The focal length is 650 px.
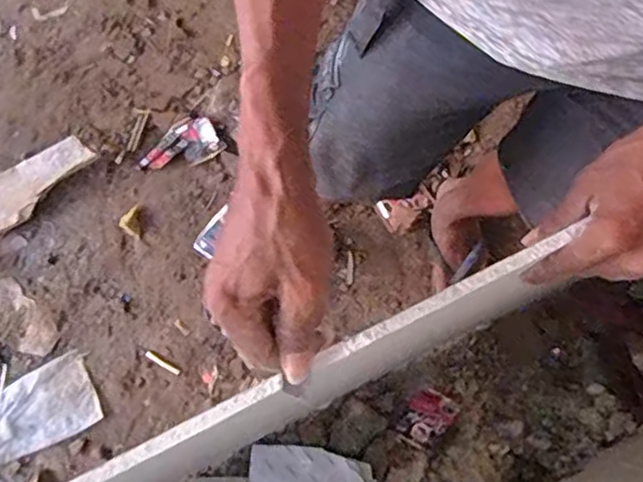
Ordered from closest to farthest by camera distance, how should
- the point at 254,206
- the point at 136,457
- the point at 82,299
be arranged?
the point at 254,206
the point at 136,457
the point at 82,299

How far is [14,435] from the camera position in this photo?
1.15m

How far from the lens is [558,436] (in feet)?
3.65

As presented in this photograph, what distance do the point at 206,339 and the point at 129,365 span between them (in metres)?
0.15

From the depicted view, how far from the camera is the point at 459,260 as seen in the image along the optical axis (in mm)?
1178

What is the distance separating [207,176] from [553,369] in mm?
745

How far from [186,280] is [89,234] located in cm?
21.5

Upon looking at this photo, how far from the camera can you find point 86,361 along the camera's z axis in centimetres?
119.2

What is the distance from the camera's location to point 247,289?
353 millimetres

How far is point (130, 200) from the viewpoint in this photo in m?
1.27

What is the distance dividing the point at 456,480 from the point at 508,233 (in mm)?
434

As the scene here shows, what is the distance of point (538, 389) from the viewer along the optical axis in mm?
1150

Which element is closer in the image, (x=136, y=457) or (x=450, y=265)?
(x=136, y=457)

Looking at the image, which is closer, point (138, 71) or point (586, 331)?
point (586, 331)

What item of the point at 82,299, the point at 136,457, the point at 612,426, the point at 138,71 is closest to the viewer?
the point at 136,457

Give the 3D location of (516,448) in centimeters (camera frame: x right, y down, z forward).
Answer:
(33.5, 35.7, 112.0)

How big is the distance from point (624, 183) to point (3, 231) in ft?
3.78

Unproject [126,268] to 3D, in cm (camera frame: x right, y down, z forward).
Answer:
(-37.5, 5.3, 124.4)

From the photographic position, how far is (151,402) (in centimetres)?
117.0

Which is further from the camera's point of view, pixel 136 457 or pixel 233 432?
pixel 233 432

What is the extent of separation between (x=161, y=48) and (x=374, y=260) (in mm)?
633

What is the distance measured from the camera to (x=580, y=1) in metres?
0.42

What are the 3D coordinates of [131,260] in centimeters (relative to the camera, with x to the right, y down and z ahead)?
(-36.8, 3.8, 125.0)
